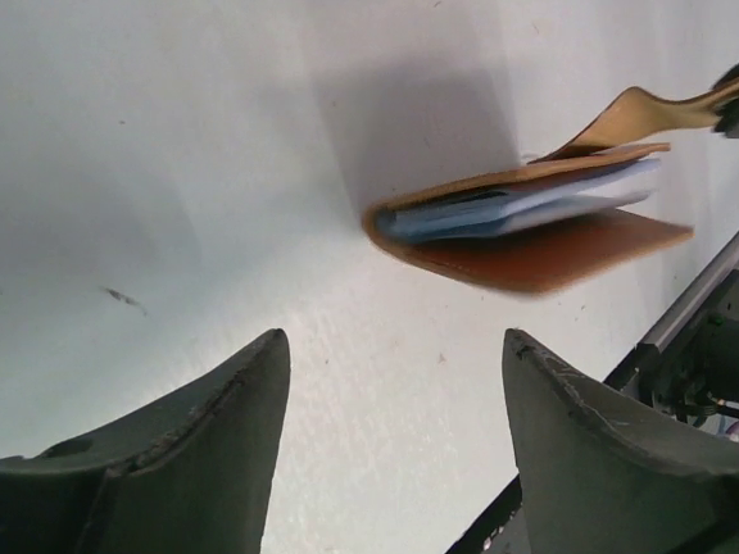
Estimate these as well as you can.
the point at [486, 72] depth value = 0.247 m
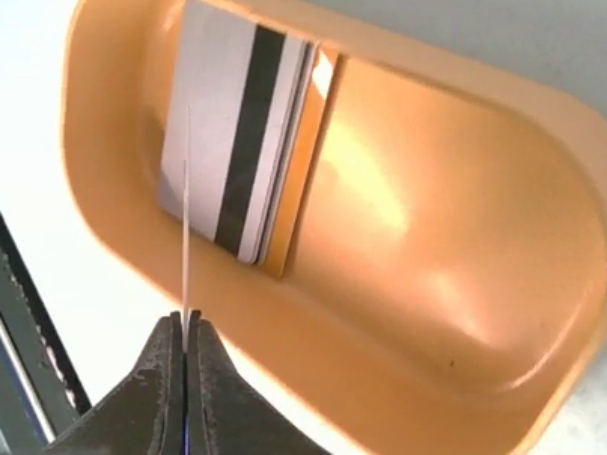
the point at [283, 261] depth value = 0.230 m
